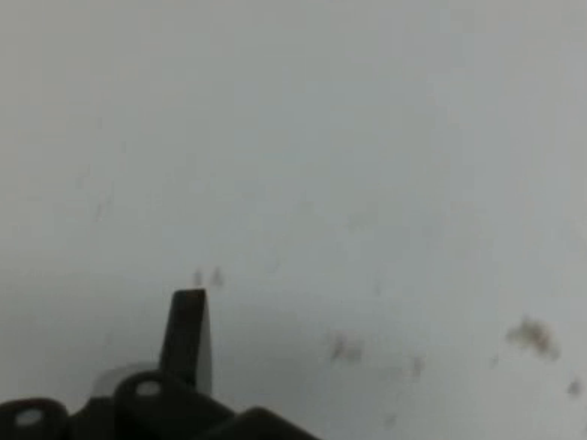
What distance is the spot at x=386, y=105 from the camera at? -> 387 mm
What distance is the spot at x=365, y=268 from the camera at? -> 379 mm
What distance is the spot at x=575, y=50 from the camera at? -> 378 mm
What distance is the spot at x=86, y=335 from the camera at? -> 392 mm
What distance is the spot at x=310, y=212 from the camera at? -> 386 mm
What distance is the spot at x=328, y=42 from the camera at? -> 395 mm
